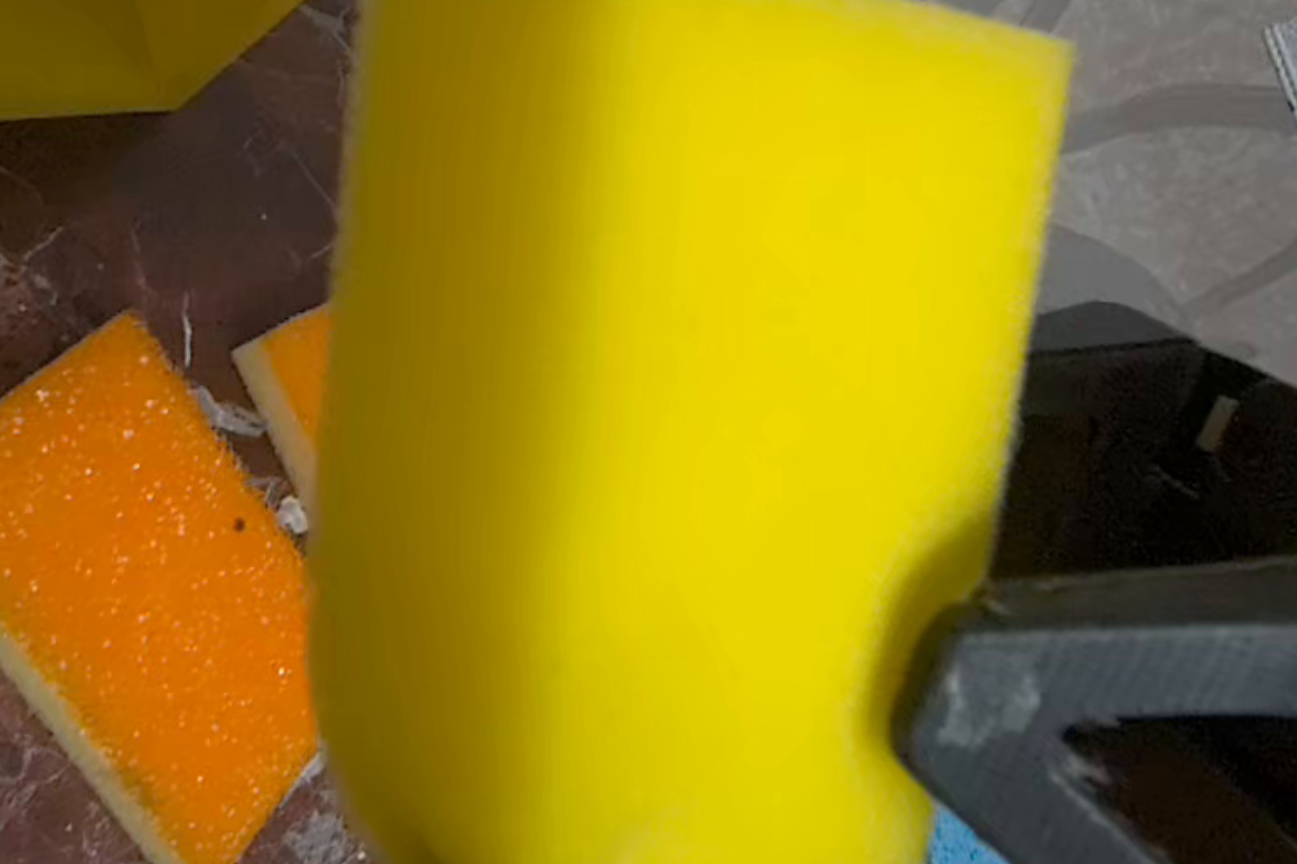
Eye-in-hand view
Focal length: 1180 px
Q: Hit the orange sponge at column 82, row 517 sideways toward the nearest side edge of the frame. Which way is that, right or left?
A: left
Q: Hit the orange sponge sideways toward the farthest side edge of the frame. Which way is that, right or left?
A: right
